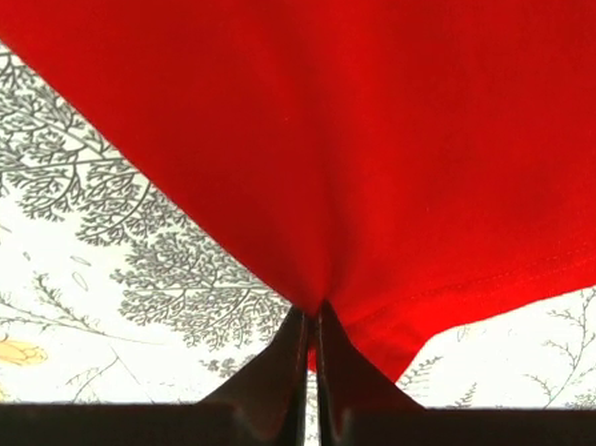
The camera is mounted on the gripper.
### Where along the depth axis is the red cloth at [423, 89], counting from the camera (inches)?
Around 4.3 in.

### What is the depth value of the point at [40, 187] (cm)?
Looks like 13.0 cm.

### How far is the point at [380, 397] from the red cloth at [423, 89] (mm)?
Around 64 mm.

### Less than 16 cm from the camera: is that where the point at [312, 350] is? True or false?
True.

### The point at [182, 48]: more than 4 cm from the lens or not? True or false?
True.

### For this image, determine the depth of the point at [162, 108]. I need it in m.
Somewhere near 0.111 m.

